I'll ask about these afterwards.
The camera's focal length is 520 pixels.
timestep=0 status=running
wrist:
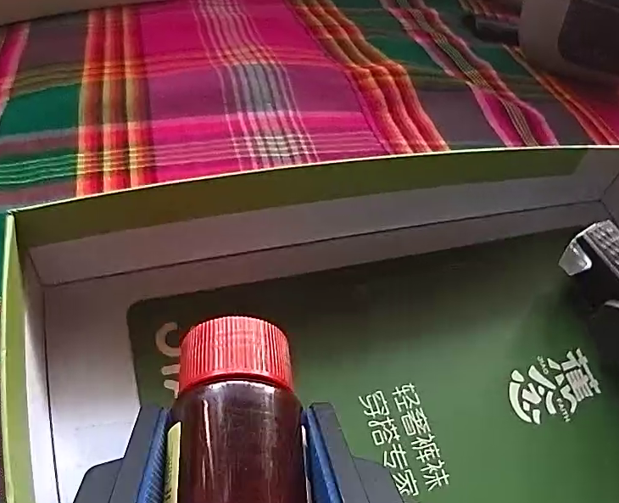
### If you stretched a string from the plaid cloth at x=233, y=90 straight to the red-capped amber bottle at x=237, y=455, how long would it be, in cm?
17.5

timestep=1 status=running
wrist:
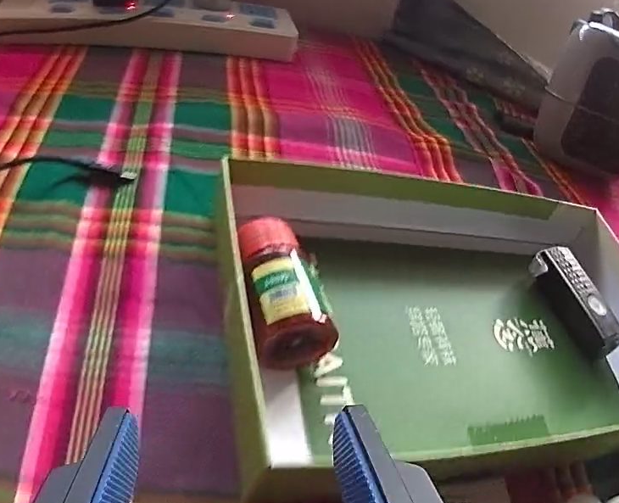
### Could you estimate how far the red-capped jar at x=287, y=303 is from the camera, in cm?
18.4

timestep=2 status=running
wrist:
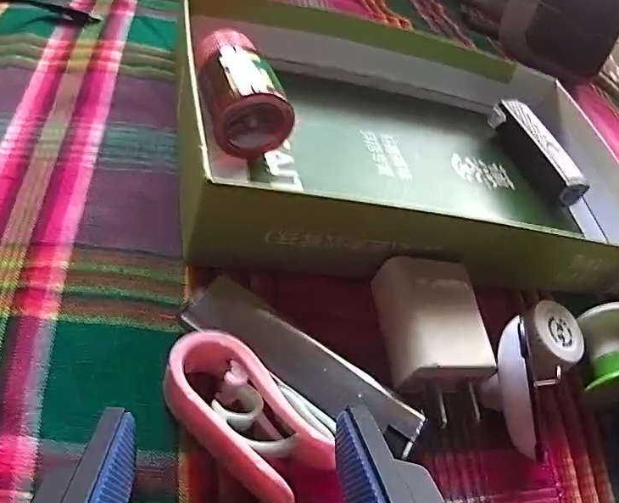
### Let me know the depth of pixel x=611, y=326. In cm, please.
17.9

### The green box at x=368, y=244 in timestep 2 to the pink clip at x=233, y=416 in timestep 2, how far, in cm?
7.1

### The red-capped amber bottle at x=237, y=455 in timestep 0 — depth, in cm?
9.3

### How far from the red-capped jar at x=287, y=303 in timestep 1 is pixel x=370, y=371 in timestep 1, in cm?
5.2

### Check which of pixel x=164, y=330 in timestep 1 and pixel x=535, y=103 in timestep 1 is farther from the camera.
pixel x=535, y=103 in timestep 1

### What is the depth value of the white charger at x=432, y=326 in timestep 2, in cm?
15.5

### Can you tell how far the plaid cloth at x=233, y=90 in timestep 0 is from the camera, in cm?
22.6

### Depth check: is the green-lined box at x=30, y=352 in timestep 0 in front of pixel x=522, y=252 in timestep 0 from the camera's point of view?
yes

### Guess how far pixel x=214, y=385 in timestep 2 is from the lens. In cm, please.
13.7

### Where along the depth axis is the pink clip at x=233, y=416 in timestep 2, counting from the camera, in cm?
12.3

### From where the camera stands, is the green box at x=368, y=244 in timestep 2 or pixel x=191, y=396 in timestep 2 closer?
pixel x=191, y=396 in timestep 2

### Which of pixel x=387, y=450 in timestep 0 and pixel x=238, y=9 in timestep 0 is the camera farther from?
pixel x=238, y=9 in timestep 0

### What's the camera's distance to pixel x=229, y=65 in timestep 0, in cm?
23.9

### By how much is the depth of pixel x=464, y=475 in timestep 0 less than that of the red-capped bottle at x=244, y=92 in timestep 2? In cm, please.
4.6

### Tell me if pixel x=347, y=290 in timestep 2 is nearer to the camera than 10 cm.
no

